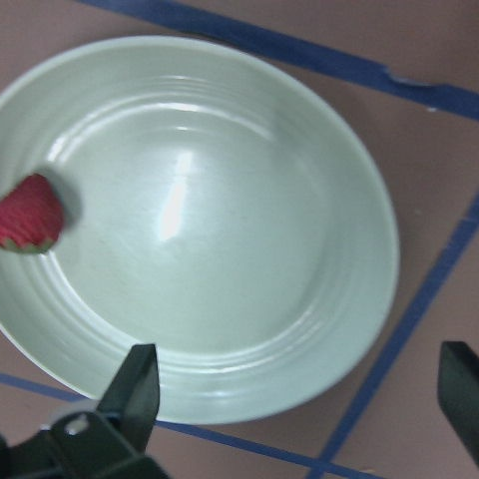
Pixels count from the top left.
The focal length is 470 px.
> Left or right of the claw is the plate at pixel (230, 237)?
[1] right
[2] left
2
